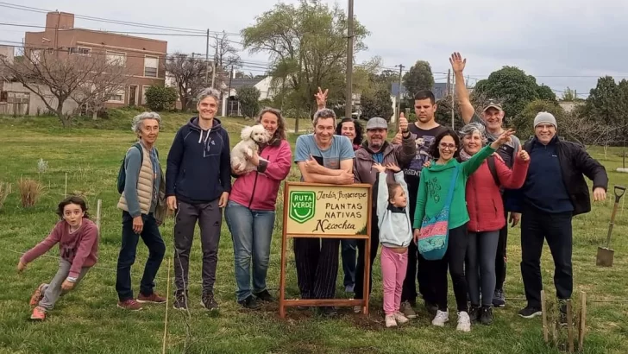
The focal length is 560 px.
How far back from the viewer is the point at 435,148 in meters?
5.04

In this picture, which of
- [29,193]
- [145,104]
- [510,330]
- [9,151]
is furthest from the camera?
[145,104]

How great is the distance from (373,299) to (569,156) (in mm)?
2358

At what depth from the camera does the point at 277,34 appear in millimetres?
48219

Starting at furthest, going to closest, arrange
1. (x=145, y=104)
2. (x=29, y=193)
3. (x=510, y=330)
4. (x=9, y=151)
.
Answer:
(x=145, y=104), (x=9, y=151), (x=29, y=193), (x=510, y=330)

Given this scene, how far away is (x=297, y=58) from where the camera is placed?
4697cm

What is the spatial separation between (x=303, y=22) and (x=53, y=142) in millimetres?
27855

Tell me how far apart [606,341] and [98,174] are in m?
13.3

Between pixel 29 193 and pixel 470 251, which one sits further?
pixel 29 193

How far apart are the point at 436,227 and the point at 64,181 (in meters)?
11.2

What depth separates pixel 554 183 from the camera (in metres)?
5.07

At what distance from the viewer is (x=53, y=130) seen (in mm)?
31781

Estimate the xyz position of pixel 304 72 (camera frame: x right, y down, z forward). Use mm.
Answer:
(-825, -8646, 46750)

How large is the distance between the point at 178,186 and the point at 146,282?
1.05 meters

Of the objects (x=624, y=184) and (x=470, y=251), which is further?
(x=624, y=184)

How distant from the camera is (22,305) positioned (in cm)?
515

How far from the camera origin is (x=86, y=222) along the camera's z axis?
491 centimetres

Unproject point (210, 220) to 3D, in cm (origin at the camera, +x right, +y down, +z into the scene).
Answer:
(-94, 40, 512)

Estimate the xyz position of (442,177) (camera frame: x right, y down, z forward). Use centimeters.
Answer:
(112, 0, 493)

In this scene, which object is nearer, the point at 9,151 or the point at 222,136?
the point at 222,136

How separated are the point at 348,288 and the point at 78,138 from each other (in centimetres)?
2546

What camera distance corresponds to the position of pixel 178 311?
5.09 m

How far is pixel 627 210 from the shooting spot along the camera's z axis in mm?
14133
